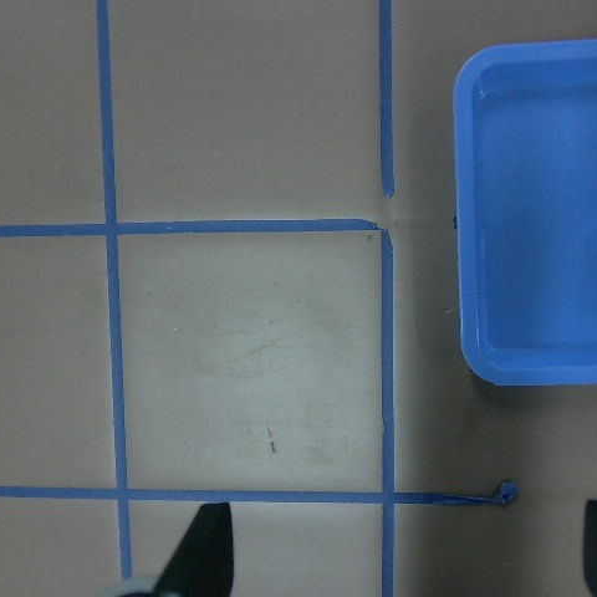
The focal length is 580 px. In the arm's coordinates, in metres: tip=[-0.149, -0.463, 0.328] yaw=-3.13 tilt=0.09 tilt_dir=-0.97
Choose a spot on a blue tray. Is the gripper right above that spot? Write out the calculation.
Blue tray: pixel (577, 133)
Where the gripper would land: (403, 352)
Error right in the picture ~ 0.143 m
Error up in the picture ~ 0.178 m
Picture right, in the arm's axes = (cos(yaw), sin(yaw)) = (cos(-3.13), sin(-3.13)) = (-1.000, -0.012)
Picture up, in the arm's axes = (-sin(yaw), cos(yaw)) = (0.012, -1.000)
Move = error right * picture right + error up * picture up = 0.143 * (-1.000, -0.012) + 0.178 * (0.012, -1.000) = (-0.141, -0.180) m
New position = tip + move = (-0.149, -0.463) + (-0.141, -0.180) = (-0.290, -0.643) m
Distance to move = sqrt((-0.141)**2 + (-0.180)**2) = 0.229 m
Lined up (within 0.02 m)? 0.229 >= 0.02, so no
